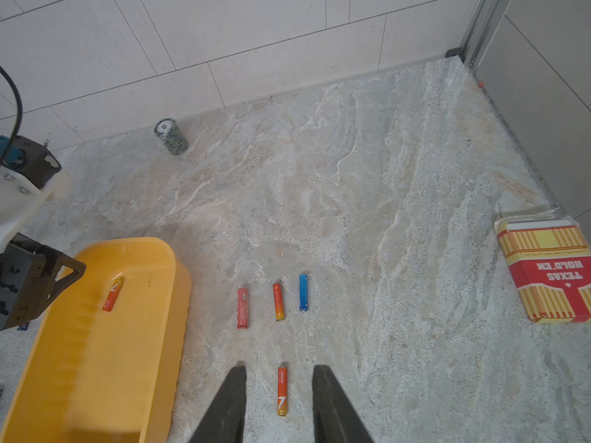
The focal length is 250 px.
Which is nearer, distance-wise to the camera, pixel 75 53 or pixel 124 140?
pixel 75 53

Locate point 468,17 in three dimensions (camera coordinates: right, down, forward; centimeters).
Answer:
(29.3, -32.2, 46.5)

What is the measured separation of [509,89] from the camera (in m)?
0.442

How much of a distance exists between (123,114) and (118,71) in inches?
3.35

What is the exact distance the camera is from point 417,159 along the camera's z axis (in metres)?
0.389

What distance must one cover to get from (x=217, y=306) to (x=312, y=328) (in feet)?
0.429

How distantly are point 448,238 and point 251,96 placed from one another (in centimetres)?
42.8

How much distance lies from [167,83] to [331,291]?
1.540 feet

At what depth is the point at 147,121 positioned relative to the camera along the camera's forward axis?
527mm

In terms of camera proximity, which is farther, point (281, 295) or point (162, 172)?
point (162, 172)

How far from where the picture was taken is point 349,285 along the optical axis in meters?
0.319

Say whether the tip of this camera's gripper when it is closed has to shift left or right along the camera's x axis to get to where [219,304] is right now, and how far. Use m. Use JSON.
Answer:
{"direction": "left", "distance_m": 0.098}

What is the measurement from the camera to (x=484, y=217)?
0.335 metres

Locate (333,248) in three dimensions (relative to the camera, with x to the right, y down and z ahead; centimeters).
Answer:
(5.1, 3.6, 34.3)

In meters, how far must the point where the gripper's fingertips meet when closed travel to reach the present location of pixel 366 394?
0.224

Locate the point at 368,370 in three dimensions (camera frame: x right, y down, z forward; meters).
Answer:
(0.080, 0.155, 0.274)

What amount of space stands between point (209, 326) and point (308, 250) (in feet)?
0.534

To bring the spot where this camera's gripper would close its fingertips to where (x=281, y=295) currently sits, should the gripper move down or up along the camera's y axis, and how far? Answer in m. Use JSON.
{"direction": "down", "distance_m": 0.035}

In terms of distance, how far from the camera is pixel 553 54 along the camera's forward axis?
376 mm

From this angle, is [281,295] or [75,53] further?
[75,53]

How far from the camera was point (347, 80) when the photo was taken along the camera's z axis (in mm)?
508

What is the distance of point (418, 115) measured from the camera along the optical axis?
1.401 ft

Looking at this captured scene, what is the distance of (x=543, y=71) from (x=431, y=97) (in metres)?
0.134

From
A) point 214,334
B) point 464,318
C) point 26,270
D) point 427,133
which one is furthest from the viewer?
point 427,133

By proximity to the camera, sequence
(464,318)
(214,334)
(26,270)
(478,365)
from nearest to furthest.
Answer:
(26,270)
(478,365)
(464,318)
(214,334)

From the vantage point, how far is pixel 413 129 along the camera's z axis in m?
0.415

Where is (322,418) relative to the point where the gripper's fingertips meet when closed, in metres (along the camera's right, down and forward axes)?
(0.014, 0.000, -0.019)
